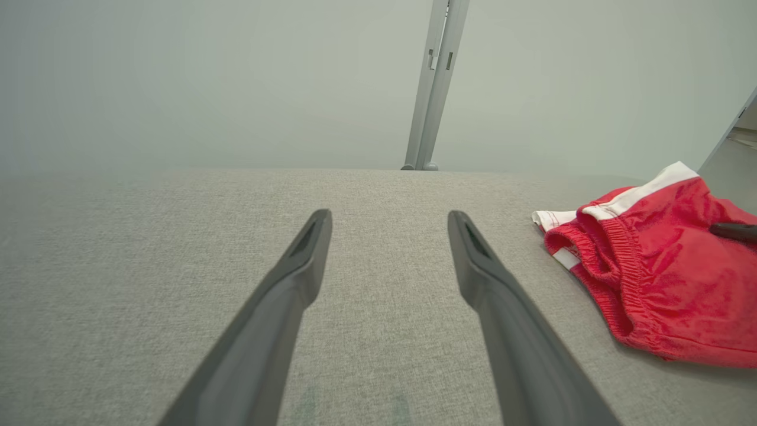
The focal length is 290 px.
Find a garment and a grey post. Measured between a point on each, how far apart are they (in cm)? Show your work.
Garment: pixel (656, 278), depth ≈ 21.2 cm
Grey post: pixel (434, 83), depth ≈ 64.7 cm
Difference across the image ≈ 33.8 cm
Depth difference = 64.7 − 21.2 = 43.5 cm
Total distance = √(difference across the image² + depth difference²) = √(33.8² + 43.5²) = 55.1 cm
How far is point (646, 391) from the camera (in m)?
0.17
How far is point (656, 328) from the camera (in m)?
0.19
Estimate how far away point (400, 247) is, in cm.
25.7
